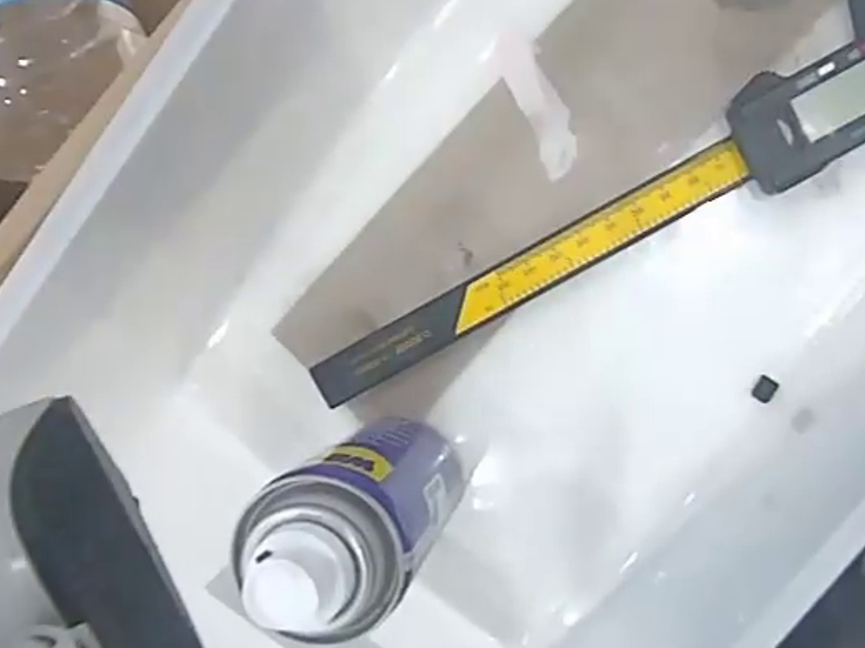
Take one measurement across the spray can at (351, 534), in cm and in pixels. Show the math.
Real size ≈ 4.1 cm
Edges: (310, 461), (394, 609)
Apparent size = √((394 − 310)² + (609 − 461)²) = 170 px
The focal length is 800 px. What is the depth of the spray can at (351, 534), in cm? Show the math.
Depth = focal length × real size ÷ apparent size = 800 × 4.1 ÷ 170 = 19.3 cm
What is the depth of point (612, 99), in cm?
26.2
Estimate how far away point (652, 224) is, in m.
0.259
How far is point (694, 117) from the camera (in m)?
0.261
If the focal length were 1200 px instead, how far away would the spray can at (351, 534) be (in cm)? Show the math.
Depth = focal length × real size ÷ apparent size = 1200 × 4.1 ÷ 170 = 28.9 cm
